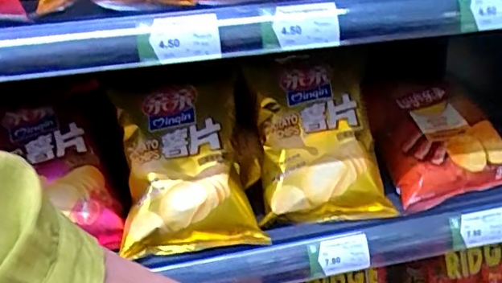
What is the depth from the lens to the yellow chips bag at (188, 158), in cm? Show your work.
Edge pixels: (180, 84), (194, 251)
Actual size across the view ≈ 19.2 cm
Size in pixels = √((194 − 180)² + (251 − 84)²) = 168 px
Focal length ≈ 510 px
Distance from the camera = focal length × actual size / size in pixels = 510 × 19.2 / 168 = 58.3 cm
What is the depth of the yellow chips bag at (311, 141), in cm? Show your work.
Edge pixels: (308, 54), (326, 221)
Actual size across the view ≈ 20.3 cm
Size in pixels = √((326 − 308)² + (221 − 54)²) = 168 px
Distance from the camera = focal length × actual size / size in pixels = 510 × 20.3 / 168 = 61.6 cm
